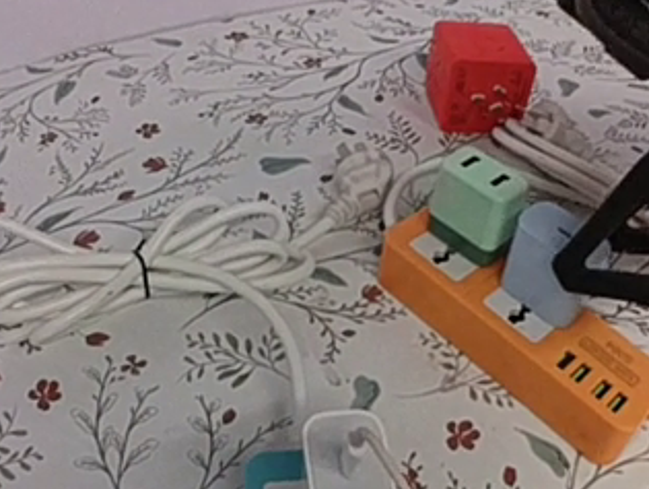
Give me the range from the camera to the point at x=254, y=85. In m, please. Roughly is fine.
roughly 0.51 m
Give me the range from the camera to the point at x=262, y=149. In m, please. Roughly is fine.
roughly 0.46 m
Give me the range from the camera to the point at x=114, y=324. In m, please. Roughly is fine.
roughly 0.35 m
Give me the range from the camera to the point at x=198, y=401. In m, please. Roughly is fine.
roughly 0.32 m
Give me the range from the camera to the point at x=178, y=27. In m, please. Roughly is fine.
roughly 0.58 m
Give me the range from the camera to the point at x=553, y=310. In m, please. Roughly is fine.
roughly 0.31 m
